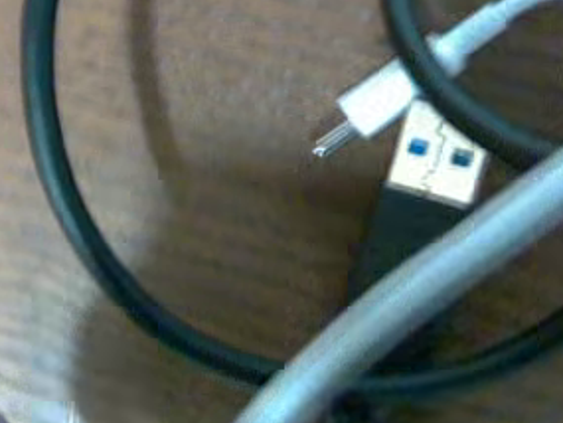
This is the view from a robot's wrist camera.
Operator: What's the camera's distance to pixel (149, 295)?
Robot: 10.6 cm
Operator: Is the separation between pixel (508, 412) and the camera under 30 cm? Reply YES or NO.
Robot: YES
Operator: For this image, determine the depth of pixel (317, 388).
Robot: 10.3 cm
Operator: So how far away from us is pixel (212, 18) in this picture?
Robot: 10.6 cm
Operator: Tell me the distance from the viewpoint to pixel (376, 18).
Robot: 10.4 cm
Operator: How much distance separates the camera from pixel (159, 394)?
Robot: 10.7 cm
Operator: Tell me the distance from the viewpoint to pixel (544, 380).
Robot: 10.2 cm
